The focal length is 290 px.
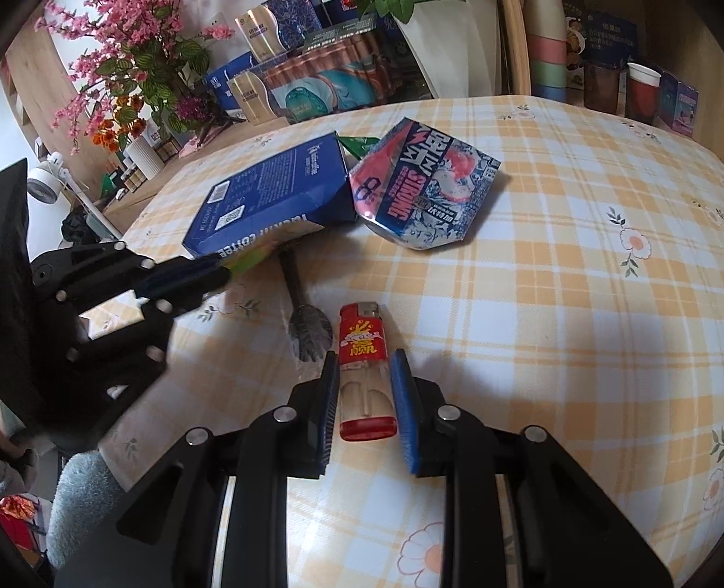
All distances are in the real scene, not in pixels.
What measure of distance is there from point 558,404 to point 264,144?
20.69 inches

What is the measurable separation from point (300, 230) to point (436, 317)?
112mm

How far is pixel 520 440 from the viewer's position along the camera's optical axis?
64 millimetres

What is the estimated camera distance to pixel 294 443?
7.2 cm

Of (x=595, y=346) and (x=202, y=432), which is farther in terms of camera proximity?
(x=595, y=346)

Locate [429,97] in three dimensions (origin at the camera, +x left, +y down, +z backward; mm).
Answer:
(-117, -343, -410)

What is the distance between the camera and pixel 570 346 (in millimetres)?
122

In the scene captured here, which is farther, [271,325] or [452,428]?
[271,325]

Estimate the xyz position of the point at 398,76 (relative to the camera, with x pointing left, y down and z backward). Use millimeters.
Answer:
(-70, -427, -446)

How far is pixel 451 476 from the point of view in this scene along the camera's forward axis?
58mm

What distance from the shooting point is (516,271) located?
0.157 meters

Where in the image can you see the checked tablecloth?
(574, 293)

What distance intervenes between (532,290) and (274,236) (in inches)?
6.58

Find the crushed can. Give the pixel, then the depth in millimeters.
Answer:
(420, 194), 184 millimeters

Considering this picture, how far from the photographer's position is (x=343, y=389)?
0.125 meters

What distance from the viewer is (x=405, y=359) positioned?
11.3cm

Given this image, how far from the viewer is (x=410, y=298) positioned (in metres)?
0.170

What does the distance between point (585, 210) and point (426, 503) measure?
221 mm

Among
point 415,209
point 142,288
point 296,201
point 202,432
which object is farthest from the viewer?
point 296,201
